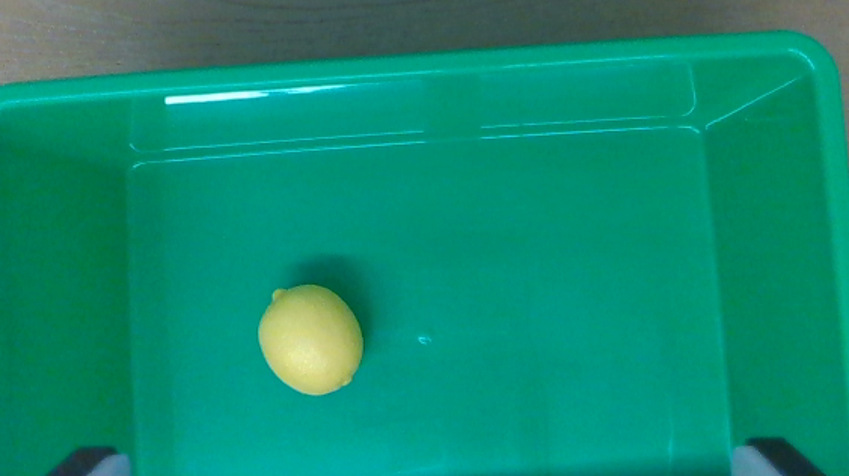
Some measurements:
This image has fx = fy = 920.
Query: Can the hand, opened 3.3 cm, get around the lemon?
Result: no
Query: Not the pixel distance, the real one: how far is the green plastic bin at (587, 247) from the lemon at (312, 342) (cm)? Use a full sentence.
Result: The distance from the green plastic bin at (587, 247) to the lemon at (312, 342) is 16.8 cm.
